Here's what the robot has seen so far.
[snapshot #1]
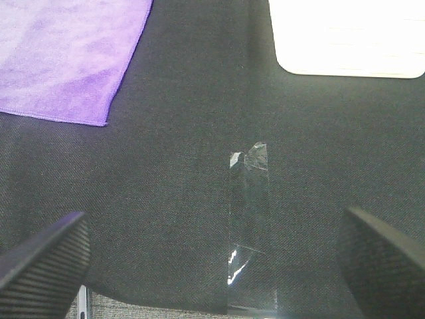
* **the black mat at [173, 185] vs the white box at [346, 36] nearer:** the black mat
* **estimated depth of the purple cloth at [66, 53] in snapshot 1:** 45.8 centimetres
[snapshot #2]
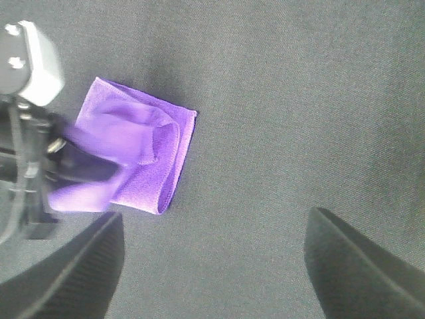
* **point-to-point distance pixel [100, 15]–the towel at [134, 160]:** 18.3 centimetres
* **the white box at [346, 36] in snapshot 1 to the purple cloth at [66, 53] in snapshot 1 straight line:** 41.1 centimetres
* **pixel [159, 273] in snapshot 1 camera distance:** 31.2 centimetres
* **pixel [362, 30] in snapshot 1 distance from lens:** 52.4 centimetres
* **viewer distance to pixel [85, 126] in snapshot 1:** 39.8 centimetres
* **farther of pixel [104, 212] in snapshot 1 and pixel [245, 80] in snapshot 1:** pixel [245, 80] in snapshot 1
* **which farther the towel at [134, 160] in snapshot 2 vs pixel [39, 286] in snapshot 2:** the towel at [134, 160] in snapshot 2
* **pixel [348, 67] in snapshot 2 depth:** 34.4 centimetres
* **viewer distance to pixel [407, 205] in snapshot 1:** 36.4 centimetres
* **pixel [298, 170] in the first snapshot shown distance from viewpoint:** 38.1 centimetres
